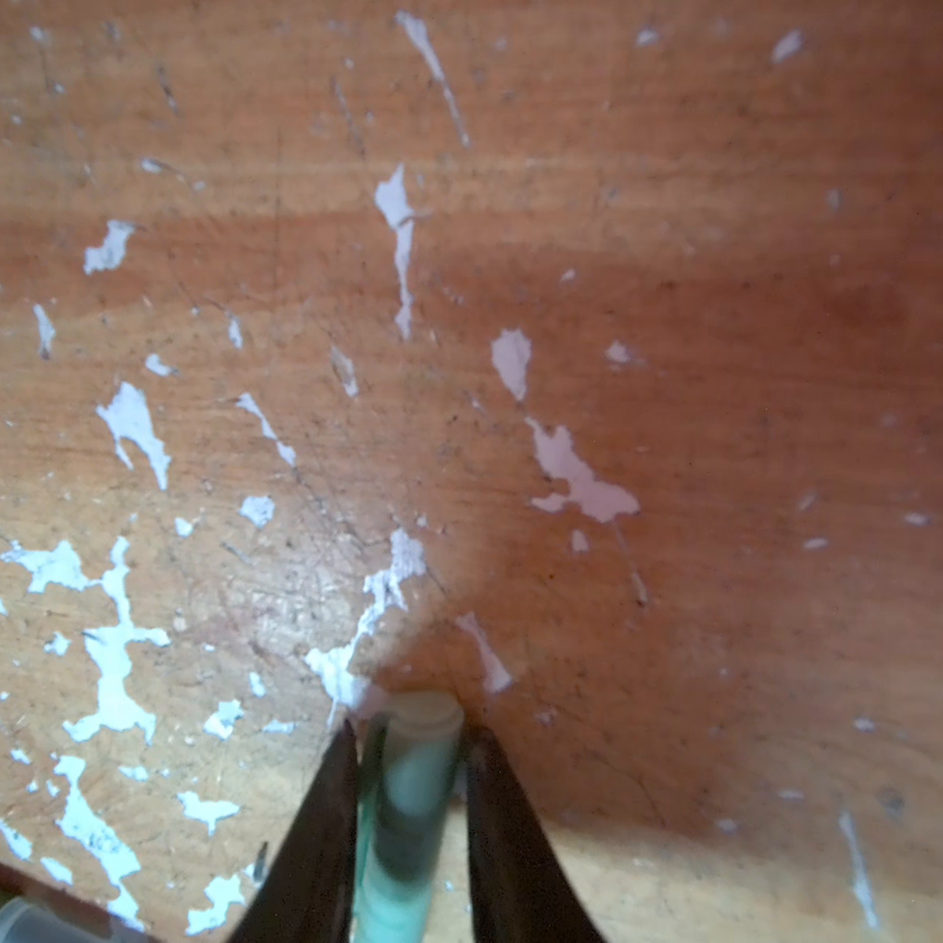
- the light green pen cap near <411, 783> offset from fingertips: 0 millimetres right; 0 millimetres down; 4 millimetres back
